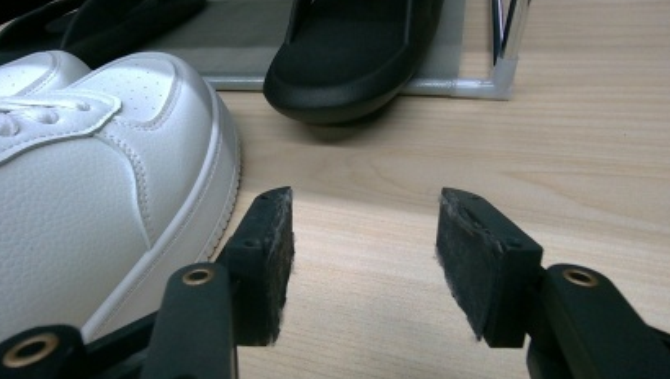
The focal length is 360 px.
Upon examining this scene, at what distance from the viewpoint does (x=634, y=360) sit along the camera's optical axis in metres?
0.05

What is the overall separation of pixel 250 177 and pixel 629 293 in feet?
0.59

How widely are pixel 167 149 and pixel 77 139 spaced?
3.3 cm

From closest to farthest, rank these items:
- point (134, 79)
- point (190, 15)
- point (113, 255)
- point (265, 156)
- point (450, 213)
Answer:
point (450, 213) < point (113, 255) < point (134, 79) < point (265, 156) < point (190, 15)

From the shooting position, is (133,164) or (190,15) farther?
(190,15)

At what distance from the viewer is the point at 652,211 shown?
0.15 metres

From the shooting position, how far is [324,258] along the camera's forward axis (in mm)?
160

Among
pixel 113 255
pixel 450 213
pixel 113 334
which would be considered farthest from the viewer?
pixel 113 255

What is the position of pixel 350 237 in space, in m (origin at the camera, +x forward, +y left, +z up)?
(0.166, -0.007, -0.023)

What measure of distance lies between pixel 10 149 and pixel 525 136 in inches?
8.86

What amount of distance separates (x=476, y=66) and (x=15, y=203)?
10.28 inches

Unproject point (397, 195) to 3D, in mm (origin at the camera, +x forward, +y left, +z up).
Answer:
(180, -32, -3)

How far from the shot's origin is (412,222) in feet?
0.55

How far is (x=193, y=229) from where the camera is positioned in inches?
6.19

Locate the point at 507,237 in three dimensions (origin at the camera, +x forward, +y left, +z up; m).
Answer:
(0.072, -0.035, -0.010)

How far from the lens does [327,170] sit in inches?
7.85

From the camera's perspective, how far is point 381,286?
0.482 feet

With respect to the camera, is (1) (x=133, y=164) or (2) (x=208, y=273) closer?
(2) (x=208, y=273)

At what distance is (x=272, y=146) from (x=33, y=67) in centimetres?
14.9

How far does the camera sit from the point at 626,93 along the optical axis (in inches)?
8.29

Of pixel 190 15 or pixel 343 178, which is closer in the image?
pixel 343 178

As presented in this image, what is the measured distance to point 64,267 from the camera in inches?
4.27

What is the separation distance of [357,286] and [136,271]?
3.35 inches
